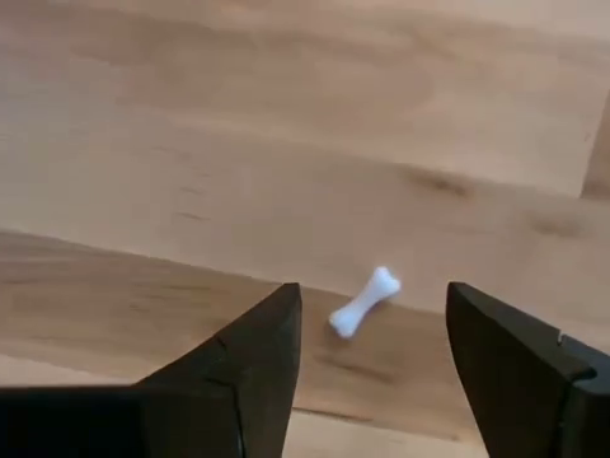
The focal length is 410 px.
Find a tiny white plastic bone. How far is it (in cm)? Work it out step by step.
Position in the image: (364, 303)
Edges: (335, 331), (392, 274)
Size in the image = sqrt((392 - 335)^2 + (331 - 274)^2) = 81 px
Actual size: about 2.6 cm
Distance = focal length * actual size / size in the image = 410 * 2.6 / 81 = 13.2 cm
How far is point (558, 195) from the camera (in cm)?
12.5
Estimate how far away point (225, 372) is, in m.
0.060
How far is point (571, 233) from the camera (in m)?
0.127
